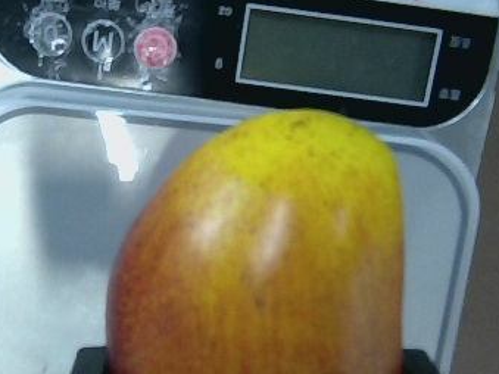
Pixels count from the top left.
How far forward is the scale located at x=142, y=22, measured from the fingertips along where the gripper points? Around 5.0 centimetres forward.
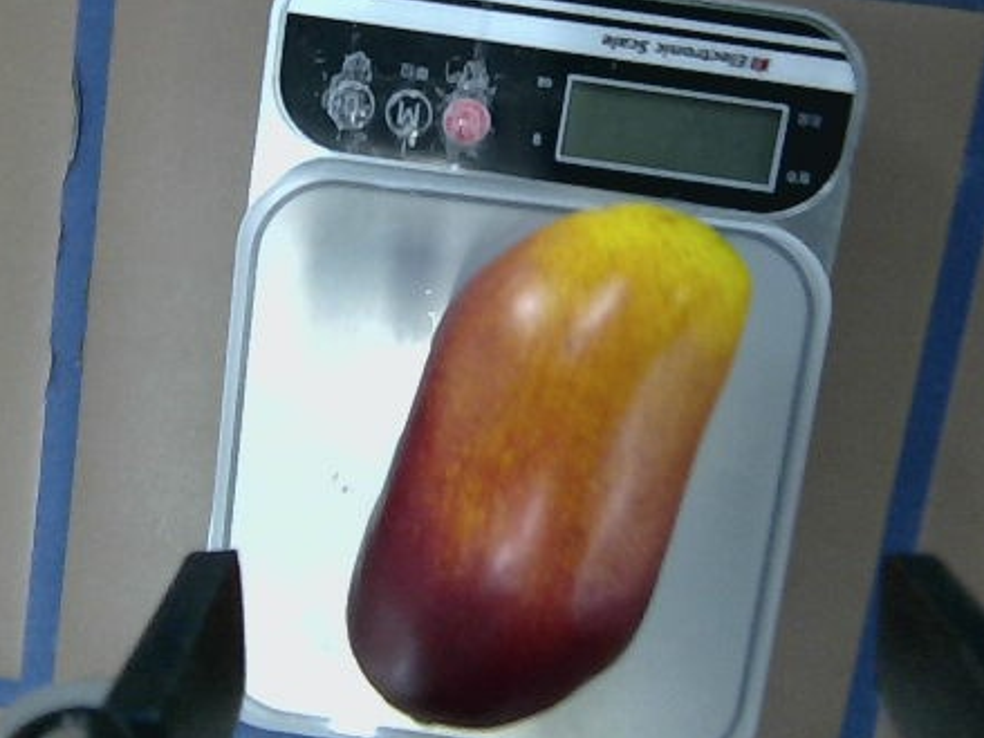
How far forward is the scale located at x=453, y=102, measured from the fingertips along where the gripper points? Around 12.3 centimetres forward.
